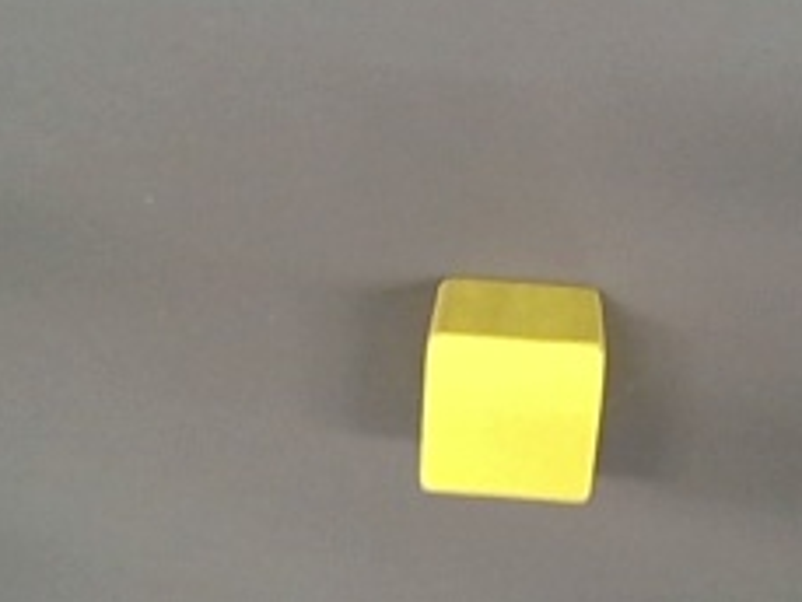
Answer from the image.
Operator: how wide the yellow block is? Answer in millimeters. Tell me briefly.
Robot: The real width of the yellow block is roughly 49mm.
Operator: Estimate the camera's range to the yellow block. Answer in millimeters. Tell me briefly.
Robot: In this image, the depth of the yellow block is roughly 372mm.
